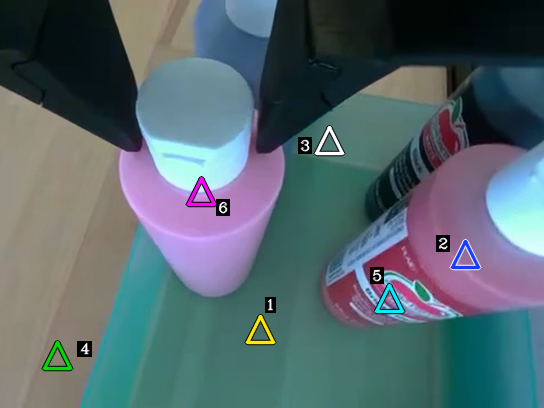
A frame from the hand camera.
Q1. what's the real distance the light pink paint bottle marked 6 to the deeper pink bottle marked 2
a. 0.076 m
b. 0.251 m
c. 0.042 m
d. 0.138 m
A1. a

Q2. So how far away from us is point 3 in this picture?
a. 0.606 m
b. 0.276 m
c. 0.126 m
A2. b

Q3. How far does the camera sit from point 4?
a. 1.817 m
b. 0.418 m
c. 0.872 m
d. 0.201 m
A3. d

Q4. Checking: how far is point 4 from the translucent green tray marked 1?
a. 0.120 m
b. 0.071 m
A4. a

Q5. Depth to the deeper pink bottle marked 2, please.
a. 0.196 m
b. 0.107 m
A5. b

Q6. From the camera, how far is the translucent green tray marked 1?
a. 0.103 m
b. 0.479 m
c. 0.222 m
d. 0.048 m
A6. c

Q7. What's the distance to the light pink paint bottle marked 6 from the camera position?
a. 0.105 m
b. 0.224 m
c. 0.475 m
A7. a

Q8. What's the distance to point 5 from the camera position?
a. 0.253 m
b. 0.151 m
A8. b

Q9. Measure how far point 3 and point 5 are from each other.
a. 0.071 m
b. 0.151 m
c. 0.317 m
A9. b

